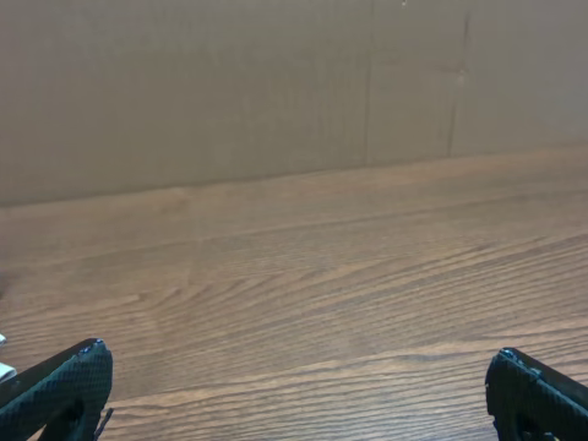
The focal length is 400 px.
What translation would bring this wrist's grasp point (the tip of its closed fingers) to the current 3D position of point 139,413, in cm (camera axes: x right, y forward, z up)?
(-10.9, 18.1, -10.0)

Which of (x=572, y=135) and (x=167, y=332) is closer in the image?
(x=167, y=332)

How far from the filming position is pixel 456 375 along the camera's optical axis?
289mm

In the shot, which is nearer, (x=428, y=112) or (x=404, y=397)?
(x=404, y=397)

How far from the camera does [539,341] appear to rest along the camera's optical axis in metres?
0.31

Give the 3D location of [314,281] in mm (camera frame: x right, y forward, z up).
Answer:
(20, 395, -60)

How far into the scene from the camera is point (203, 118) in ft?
1.87

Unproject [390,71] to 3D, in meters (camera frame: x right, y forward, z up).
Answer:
(0.140, 0.576, 0.217)

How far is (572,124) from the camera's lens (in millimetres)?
668

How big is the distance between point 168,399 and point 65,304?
17.0 centimetres

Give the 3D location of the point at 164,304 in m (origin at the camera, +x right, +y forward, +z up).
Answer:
(-0.121, 0.376, -0.079)

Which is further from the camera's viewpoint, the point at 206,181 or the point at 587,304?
the point at 206,181

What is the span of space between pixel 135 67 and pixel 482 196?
1.612 ft

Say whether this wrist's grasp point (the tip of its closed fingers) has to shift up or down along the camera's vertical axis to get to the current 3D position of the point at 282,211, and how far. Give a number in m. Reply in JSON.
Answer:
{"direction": "up", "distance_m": 0.046}

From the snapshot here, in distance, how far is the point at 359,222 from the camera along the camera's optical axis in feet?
1.61

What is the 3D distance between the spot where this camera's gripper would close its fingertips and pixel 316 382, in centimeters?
21.4

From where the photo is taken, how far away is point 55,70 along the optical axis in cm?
51.1

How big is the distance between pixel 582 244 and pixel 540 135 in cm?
32.1

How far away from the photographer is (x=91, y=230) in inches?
19.98

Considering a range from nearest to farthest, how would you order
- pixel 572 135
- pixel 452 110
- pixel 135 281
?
pixel 135 281 < pixel 452 110 < pixel 572 135

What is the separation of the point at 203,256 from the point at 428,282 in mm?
238

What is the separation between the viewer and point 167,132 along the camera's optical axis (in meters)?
0.57

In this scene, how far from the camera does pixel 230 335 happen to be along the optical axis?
0.34 meters

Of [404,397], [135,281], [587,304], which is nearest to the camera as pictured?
[404,397]

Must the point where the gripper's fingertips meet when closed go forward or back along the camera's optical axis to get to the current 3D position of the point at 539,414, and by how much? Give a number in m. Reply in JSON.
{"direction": "back", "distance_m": 0.020}

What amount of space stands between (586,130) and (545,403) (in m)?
0.79

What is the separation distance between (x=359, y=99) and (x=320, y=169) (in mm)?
122
